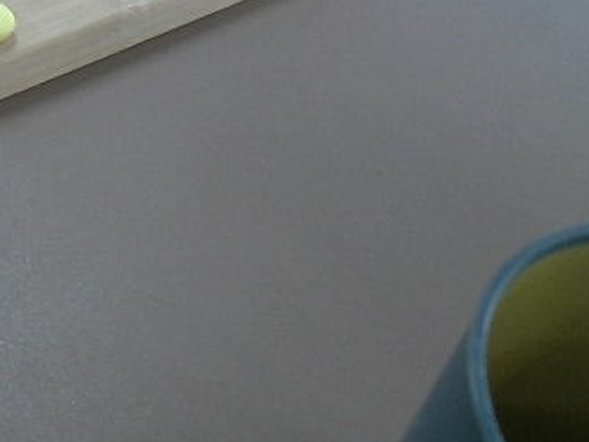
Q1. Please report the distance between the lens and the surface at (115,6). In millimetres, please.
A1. Approximately 317 mm.

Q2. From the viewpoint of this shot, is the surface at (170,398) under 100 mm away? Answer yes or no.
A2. no

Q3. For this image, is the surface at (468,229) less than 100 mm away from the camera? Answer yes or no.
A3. no

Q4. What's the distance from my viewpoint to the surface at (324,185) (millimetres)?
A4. Somewhere near 296 mm.

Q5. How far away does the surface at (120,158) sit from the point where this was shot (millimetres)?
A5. Maybe 282 mm.

